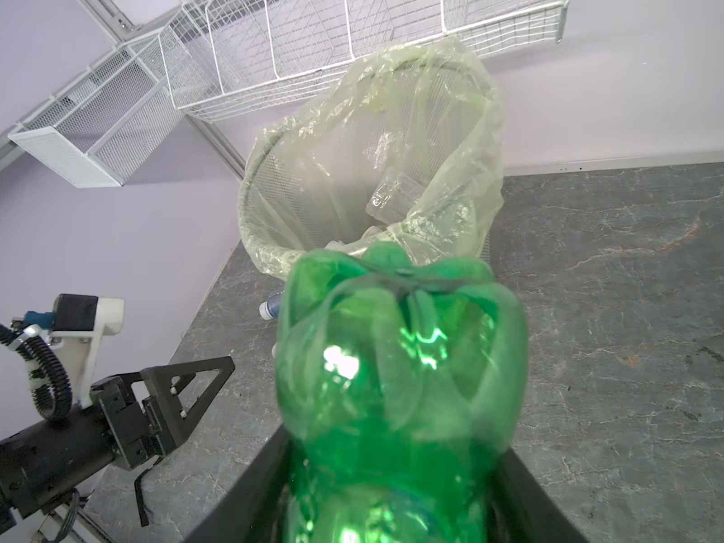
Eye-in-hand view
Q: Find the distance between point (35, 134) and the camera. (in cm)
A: 46.8
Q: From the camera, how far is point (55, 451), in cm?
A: 25.4
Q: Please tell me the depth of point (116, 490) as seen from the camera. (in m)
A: 0.571
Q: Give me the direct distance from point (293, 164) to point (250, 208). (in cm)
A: 8.6
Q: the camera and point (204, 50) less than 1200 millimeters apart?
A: yes
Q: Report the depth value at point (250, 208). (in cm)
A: 32.3
